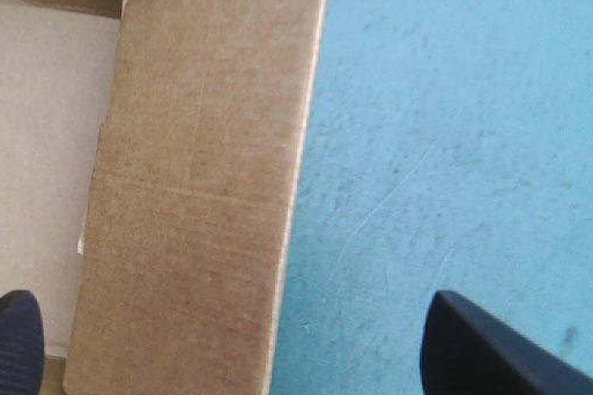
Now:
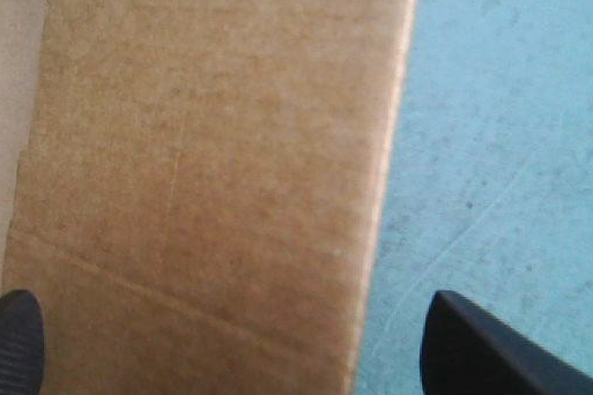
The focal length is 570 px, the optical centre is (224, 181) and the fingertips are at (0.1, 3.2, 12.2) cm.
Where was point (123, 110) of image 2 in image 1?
[166, 88]
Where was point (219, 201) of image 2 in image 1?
[222, 130]
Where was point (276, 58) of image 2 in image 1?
[253, 48]
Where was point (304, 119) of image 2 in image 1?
[268, 78]
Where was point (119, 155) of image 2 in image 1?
[164, 115]
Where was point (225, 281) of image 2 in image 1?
[225, 174]
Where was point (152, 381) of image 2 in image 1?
[183, 240]
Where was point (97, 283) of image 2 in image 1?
[151, 193]
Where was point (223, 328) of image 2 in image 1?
[224, 200]
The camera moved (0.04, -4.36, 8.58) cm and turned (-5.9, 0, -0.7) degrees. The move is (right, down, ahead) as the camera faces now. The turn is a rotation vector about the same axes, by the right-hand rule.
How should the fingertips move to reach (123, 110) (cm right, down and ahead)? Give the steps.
In image 1: (166, 88)
Lens distortion: small
Without the rotation = (166, 88) rotated by (5.9, 0, 0.7) degrees = (166, 26)
Disparity in y = 26 − 110 = -84 px
Pixels from centre = 26 − 181 = -155 px
Depth = (focal length × move down − pixels from centre × move ahead) ÷ disparity = (570 × (-4.36) − (-155) × 8.58) ÷ (-84) = (-2485.2 − (-1329.9)) ÷ (-84) = -1155.3 ÷ (-84) = 13.8 cm
Right of the camera = (x − centre x) × depth ÷ focal length = (123 − 224) × 13.8 ÷ 570 = -2.4 cm
Down from the camera = (y − centre y) × depth ÷ focal length = (110 − 181) × 13.8 ÷ 570 = -1.7 cm
Offset = (right, down, depth) − fingertips = (-2.4, -1.7, 13.8) − (0.1, 3.2, 12.2) = (-2.5, -4.9, 1.6) cm
Between the fingers? no
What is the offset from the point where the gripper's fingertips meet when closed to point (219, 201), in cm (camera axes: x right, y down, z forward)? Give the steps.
In image 1: (222, 130)
Lens distortion: small
Without the rotation = (222, 130) rotated by (5.9, 0, 0.7) degrees = (223, 70)
Disparity in y = 70 − 201 = -131 px
Pixels from centre = 70 − 181 = -111 px
Depth = (focal length × move down − pixels from centre × move ahead) ÷ disparity = (570 × (-4.36) − (-111) × 8.58) ÷ (-131) = (-2485.2 − (-952.38)) ÷ (-131) = -1532.82 ÷ (-131) = 11.7 cm
Right of the camera = (x − centre x) × depth ÷ focal length = (219 − 224) × 11.7 ÷ 570 = -0.1 cm
Down from the camera = (y − centre y) × depth ÷ focal length = (201 − 181) × 11.7 ÷ 570 = 0.4 cm
Offset = (right, down, depth) − fingertips = (-0.1, 0.4, 11.7) − (0.1, 3.2, 12.2) = (-0.2, -2.8, -0.5) cm
Between the fingers? no
